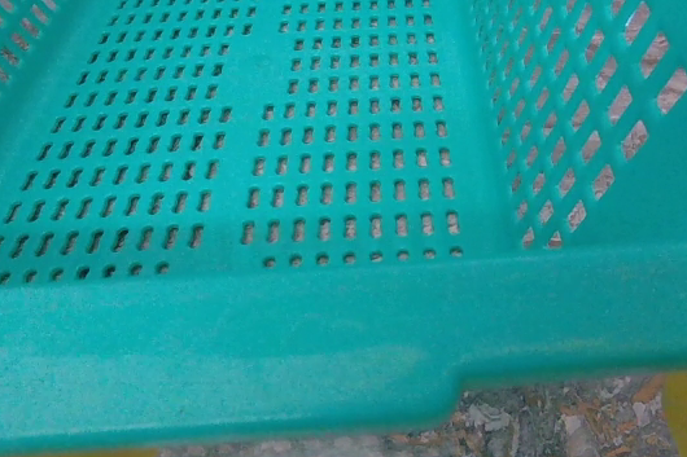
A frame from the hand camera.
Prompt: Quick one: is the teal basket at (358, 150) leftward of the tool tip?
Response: yes

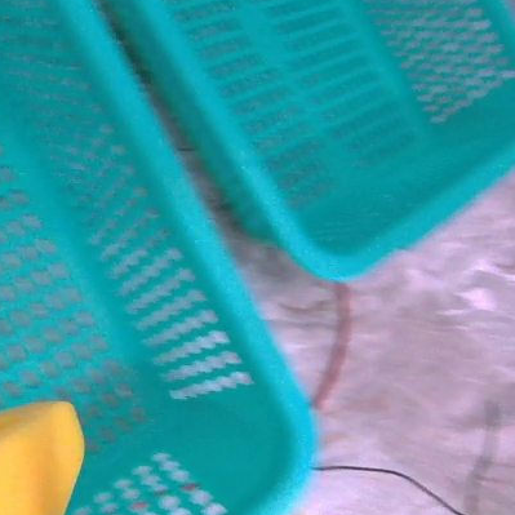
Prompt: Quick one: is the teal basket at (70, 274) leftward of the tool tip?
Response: yes

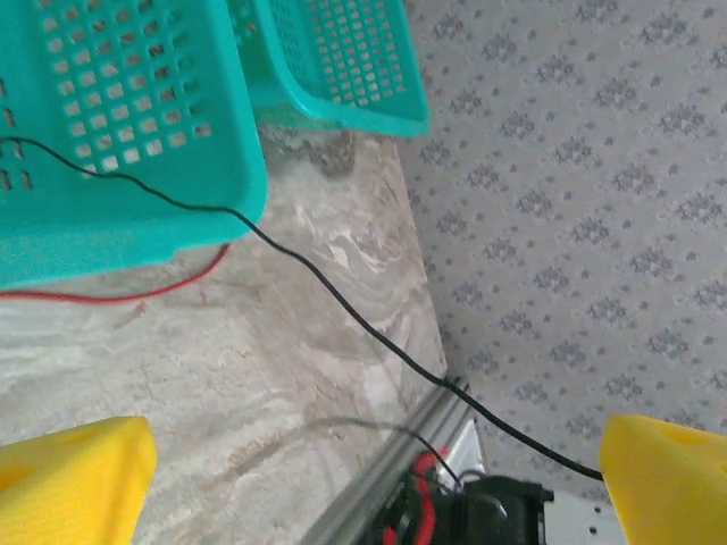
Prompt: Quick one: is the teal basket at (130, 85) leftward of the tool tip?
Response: yes

